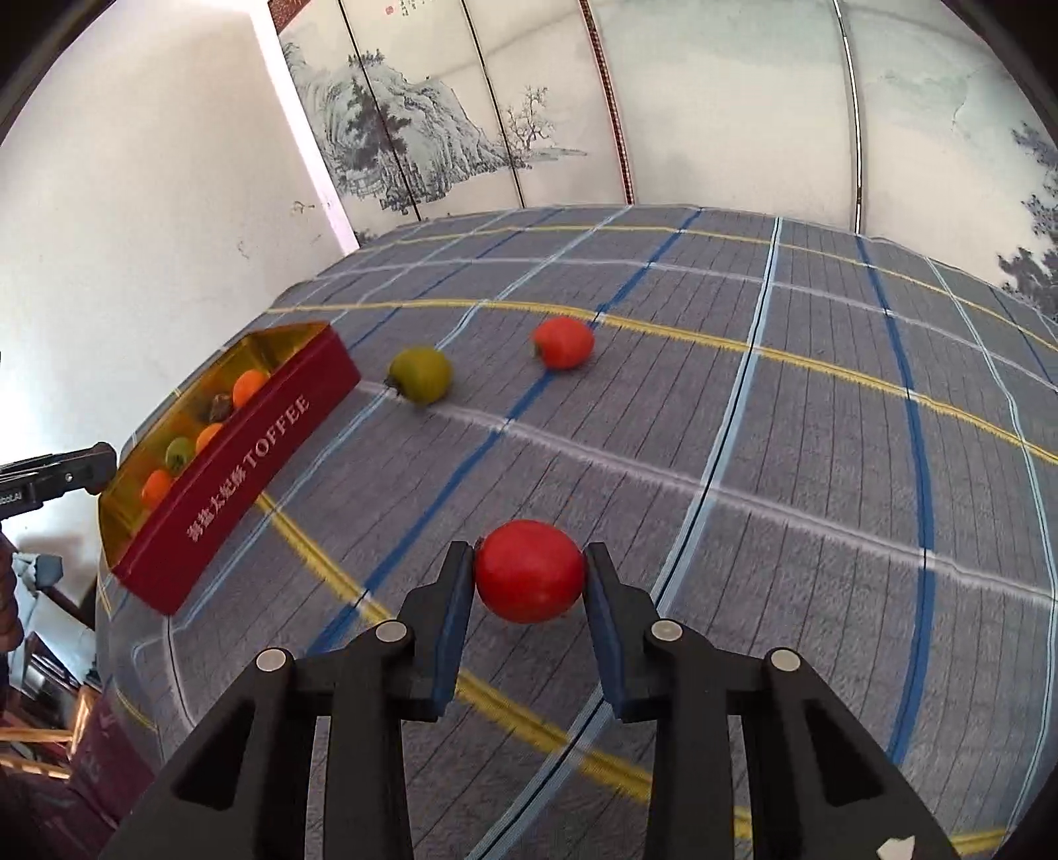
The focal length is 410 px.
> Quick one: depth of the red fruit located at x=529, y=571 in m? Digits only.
0.106
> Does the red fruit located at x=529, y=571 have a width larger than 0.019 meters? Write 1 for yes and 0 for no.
1
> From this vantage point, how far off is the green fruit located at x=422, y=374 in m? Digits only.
0.224
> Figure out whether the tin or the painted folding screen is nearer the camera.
tin
